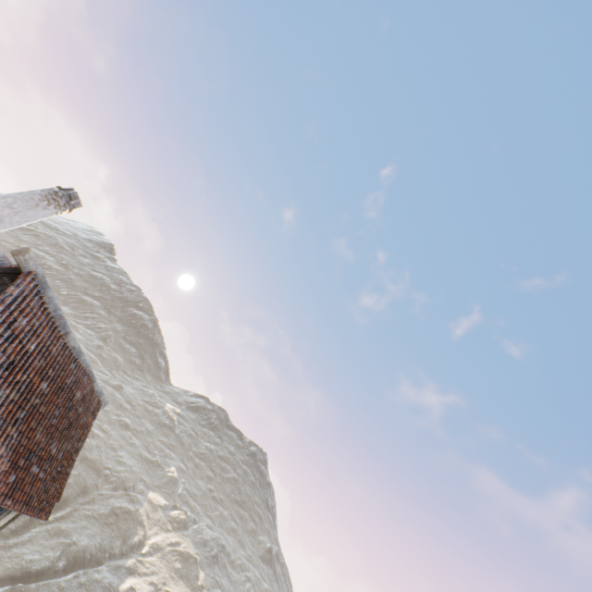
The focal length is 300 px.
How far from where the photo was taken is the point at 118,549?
3206 centimetres

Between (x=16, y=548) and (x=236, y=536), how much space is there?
5308 centimetres

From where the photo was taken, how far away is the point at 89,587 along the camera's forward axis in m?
25.6

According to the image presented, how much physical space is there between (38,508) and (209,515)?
65.4 metres

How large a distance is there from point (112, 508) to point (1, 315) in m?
42.1

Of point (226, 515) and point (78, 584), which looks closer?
point (78, 584)

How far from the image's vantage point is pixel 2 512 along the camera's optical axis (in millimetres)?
7965

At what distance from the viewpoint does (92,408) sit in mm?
11180

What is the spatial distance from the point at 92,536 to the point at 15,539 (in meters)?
7.78

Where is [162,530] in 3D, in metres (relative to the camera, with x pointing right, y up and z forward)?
(-18.92, -33.20, 41.91)

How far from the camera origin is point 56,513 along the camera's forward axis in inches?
1148

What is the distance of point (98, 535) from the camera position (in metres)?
31.0

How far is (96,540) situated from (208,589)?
18843mm

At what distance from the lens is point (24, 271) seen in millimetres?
6426

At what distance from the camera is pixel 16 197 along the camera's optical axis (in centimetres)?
779

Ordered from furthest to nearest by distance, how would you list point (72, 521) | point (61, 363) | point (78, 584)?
1. point (72, 521)
2. point (78, 584)
3. point (61, 363)

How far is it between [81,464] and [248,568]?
40.9 m

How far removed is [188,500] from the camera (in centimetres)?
5528

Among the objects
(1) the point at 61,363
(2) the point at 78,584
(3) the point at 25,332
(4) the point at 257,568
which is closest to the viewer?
(3) the point at 25,332

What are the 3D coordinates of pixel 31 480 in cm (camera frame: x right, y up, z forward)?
(-721, -504, 809)

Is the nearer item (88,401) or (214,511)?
(88,401)

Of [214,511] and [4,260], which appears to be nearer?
[4,260]

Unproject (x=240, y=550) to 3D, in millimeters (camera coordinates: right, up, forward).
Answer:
(-11371, -52652, 61156)
